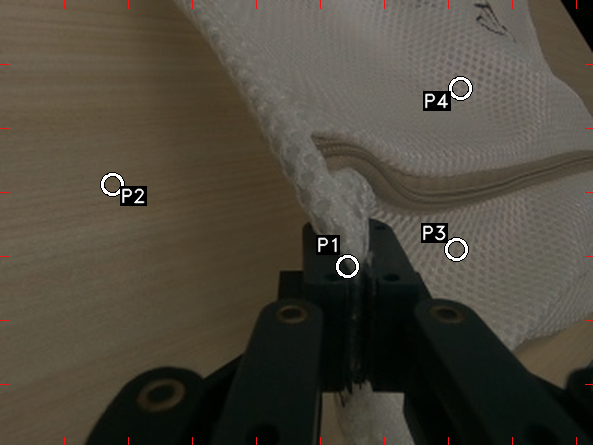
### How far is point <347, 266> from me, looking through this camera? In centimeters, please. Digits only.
9.0

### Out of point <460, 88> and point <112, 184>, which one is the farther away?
point <460, 88>

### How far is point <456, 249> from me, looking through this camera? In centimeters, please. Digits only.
18.0

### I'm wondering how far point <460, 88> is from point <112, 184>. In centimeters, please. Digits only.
17.8

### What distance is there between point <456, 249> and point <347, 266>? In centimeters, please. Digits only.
10.9

